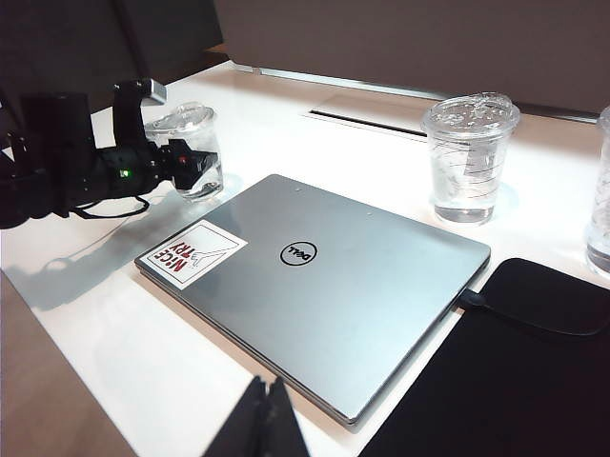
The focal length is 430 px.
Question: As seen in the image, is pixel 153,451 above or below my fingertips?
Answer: below

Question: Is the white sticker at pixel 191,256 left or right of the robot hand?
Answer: left

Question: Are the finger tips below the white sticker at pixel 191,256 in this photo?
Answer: yes

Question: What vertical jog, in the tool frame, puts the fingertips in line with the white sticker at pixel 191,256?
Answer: down: 20.3 centimeters

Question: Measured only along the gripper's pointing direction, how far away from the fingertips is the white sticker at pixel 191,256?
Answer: ~33.5 centimeters

